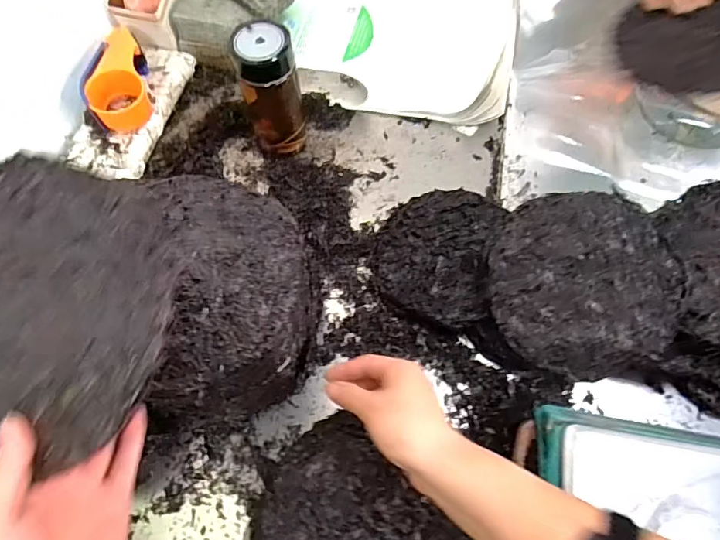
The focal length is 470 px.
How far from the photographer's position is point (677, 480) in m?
0.372

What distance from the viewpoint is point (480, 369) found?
580 millimetres

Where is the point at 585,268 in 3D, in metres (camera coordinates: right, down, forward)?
(0.251, -0.002, 0.522)

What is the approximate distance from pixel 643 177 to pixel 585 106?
0.550ft

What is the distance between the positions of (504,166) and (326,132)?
10.85 inches

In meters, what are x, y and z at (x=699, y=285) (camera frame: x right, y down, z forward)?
(0.368, 0.017, 0.505)

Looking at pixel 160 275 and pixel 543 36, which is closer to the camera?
pixel 160 275

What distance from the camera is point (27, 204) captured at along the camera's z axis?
0.301 m

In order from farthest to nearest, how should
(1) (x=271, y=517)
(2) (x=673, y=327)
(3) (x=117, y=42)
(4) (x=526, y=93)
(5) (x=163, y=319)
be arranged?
1. (4) (x=526, y=93)
2. (3) (x=117, y=42)
3. (2) (x=673, y=327)
4. (1) (x=271, y=517)
5. (5) (x=163, y=319)

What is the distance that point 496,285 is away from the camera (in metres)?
0.551

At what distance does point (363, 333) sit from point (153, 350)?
0.354 metres

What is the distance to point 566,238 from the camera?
52.7 cm

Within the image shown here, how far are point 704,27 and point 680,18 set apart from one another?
0.108 ft

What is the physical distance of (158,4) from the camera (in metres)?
0.696

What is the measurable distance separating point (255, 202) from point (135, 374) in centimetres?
21.5

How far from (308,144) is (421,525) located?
0.541 m

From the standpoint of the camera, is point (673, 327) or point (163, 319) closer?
point (163, 319)

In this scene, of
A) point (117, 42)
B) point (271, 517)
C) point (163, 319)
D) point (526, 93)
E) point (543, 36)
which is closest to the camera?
point (163, 319)

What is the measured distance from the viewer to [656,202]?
602 millimetres

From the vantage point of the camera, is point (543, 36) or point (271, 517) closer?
point (271, 517)

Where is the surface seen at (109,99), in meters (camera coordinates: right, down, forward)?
(-0.371, -0.253, 0.706)

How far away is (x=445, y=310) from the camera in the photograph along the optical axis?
58.2cm

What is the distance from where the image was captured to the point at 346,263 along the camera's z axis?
0.644 meters
